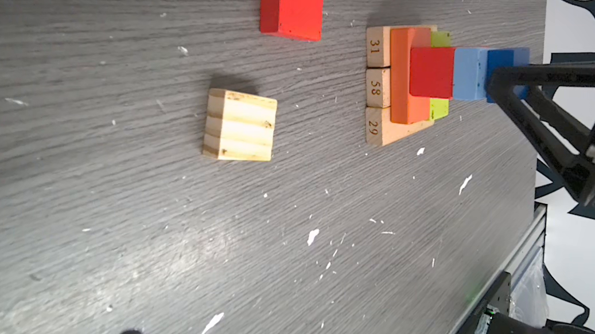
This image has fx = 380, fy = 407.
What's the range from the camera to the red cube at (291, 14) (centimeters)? 18.9
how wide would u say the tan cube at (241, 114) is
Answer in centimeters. 3.1
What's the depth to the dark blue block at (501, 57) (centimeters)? 22.1
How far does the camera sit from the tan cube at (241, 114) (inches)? 6.9
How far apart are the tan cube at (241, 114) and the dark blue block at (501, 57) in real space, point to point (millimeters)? 149
